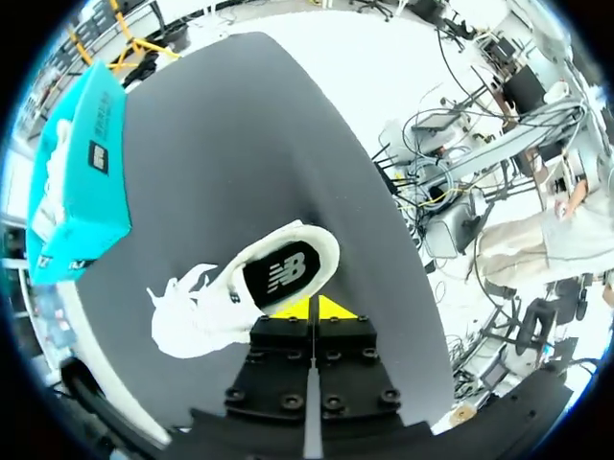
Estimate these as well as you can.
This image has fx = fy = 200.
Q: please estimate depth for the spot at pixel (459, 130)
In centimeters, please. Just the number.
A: 134.6
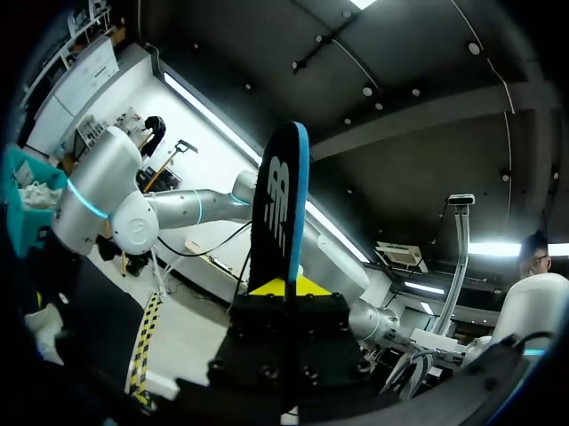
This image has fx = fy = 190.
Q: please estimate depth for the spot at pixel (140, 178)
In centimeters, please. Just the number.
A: 205.2
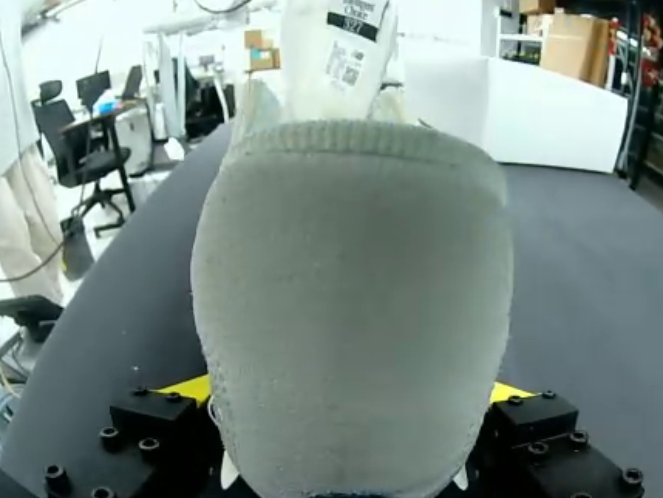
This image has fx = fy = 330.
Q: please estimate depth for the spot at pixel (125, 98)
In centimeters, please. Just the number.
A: 161.5
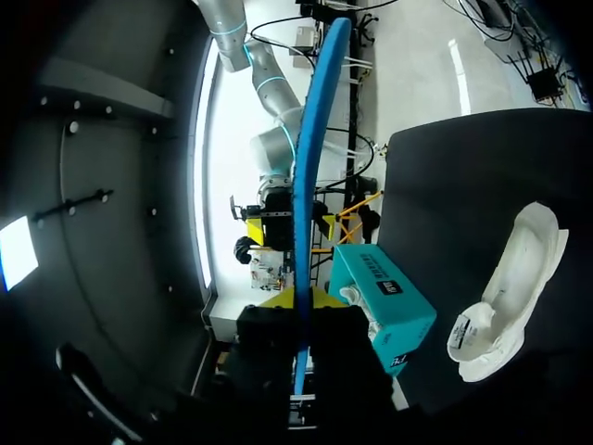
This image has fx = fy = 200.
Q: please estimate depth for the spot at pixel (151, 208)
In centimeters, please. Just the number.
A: 245.8
